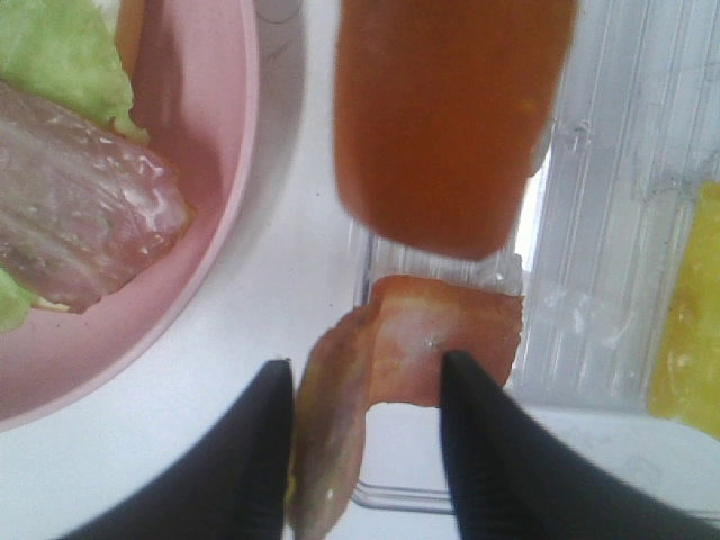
**Does the point at (36, 151) lie farther from the camera than the point at (272, 291)? True or false?**
false

**what's the real distance the point at (318, 311) to the point at (686, 163)
In inches, please.**
5.3

**Which is further into the scene, the point at (298, 464) or the point at (686, 163)?**
point at (686, 163)

**how far away is the point at (416, 320) from the camera in this shot
In inches, please.**
7.1

